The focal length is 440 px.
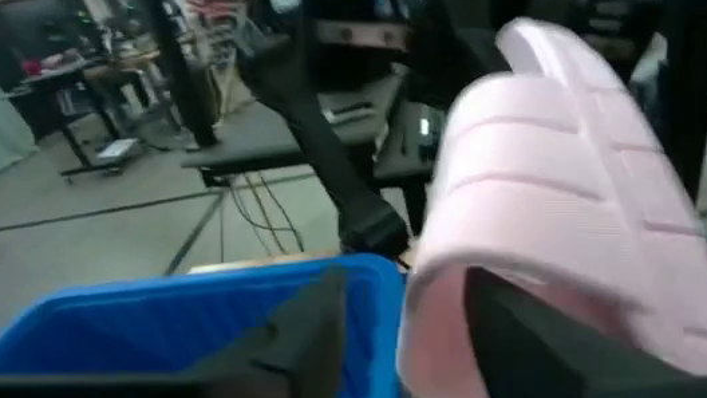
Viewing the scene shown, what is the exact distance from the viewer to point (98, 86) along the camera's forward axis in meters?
4.051

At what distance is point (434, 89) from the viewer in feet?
0.719

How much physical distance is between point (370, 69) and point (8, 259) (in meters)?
3.669

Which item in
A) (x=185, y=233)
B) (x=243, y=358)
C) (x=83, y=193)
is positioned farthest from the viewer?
(x=83, y=193)

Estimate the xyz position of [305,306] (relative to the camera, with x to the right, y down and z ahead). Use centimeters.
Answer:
(-0.9, 2.0, 8.0)

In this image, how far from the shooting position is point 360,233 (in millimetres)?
532

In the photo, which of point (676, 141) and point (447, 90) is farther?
point (676, 141)

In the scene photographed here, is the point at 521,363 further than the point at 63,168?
No

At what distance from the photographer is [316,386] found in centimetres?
7.0

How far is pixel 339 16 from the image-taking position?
0.213 m

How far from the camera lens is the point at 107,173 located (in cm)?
395.5

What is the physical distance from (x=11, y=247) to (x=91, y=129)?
1.737 m

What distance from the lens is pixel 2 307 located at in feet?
8.224

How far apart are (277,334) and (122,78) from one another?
493.3 cm

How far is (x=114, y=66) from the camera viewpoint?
3.897 metres

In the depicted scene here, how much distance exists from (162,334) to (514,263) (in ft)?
1.608

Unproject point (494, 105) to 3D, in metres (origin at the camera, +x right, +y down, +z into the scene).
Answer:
(0.043, -0.029, 0.132)

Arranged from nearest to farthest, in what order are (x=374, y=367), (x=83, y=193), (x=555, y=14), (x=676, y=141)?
(x=555, y=14), (x=374, y=367), (x=676, y=141), (x=83, y=193)

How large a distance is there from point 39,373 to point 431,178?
640mm

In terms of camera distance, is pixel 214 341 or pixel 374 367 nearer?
pixel 374 367

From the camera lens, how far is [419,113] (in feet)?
3.317

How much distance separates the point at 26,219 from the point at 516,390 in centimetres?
434.6

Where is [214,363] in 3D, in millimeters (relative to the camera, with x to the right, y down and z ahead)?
(-19, 23, 61)
